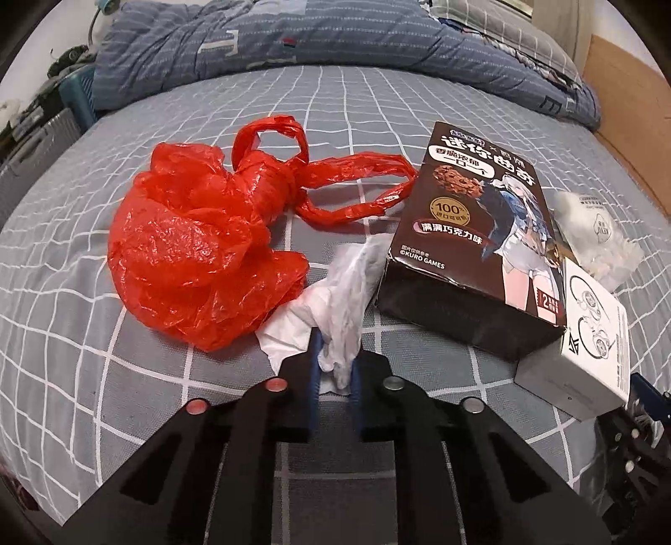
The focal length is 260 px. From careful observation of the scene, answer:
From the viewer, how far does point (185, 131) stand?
279 mm

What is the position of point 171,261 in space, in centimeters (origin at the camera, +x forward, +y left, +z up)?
(8.0, 5.8, 0.5)

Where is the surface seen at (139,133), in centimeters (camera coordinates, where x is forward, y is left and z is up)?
(30.8, 34.2, 25.1)

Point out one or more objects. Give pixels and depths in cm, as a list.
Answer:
- crumpled red plastic bag (201,251): 8.3 cm
- dark cookie box (473,235): 10.0 cm
- white tissue (335,302): 10.8 cm
- checked bedsheet (176,377): 10.0 cm

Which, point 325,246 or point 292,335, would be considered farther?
point 325,246

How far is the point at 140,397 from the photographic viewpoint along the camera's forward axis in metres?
0.09

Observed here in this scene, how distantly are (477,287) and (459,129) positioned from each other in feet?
0.47

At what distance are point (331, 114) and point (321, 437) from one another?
33.6 centimetres

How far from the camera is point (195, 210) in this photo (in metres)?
0.09

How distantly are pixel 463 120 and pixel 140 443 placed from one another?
1.650ft

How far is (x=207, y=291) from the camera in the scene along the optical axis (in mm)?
91

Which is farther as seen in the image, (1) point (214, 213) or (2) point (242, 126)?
(2) point (242, 126)

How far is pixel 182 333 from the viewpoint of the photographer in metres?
0.09

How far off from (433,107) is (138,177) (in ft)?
1.46

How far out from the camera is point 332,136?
0.24 m

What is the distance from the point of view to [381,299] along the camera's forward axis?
120 millimetres

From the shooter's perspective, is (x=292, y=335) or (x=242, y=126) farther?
(x=242, y=126)

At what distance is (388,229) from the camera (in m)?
0.16
